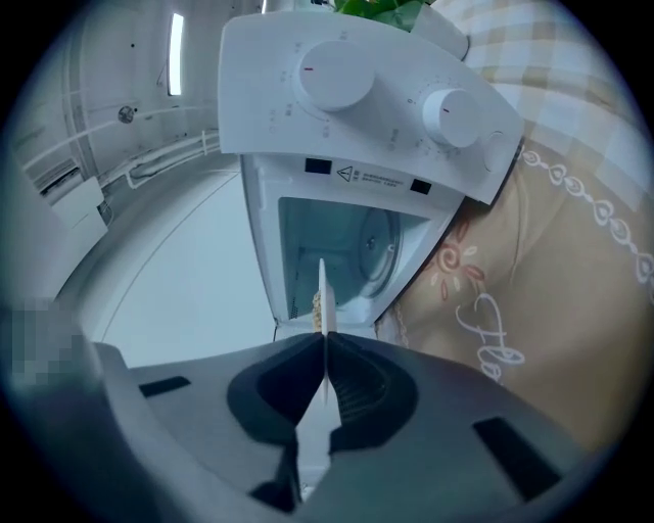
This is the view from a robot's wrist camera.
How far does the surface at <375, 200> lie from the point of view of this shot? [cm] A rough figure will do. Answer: 14 centimetres
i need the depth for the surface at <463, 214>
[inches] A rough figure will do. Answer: 6 inches
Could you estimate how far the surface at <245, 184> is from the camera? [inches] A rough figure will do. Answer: 5 inches
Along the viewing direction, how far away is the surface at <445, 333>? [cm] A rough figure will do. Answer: 16 centimetres
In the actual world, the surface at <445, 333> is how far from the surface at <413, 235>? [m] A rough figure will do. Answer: 0.14 metres
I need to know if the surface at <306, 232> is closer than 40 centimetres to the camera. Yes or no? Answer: No
